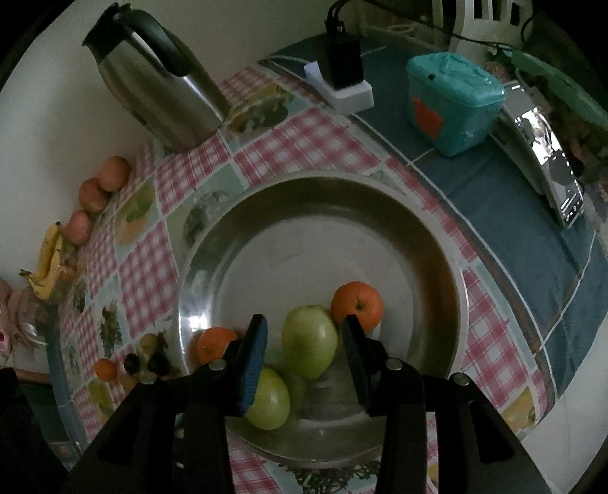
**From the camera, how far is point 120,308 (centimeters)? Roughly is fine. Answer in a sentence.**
The distance from the camera to point 120,308 is 26 cm.

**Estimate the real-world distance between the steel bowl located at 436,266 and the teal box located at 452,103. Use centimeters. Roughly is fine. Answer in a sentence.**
Measured in 3D, the distance from the steel bowl located at 436,266 to the teal box located at 452,103 is 14 cm.

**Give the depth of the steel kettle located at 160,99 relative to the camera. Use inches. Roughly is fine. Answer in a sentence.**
Seen from the camera, the steel kettle located at 160,99 lies at a depth of 8 in.

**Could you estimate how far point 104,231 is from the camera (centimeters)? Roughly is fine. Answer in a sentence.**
The range from the camera to point 104,231 is 33 cm.

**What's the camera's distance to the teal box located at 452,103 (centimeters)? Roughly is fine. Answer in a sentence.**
Relative to the camera, the teal box located at 452,103 sits at a depth of 13 cm.

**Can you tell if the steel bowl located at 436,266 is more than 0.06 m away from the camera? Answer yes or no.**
yes

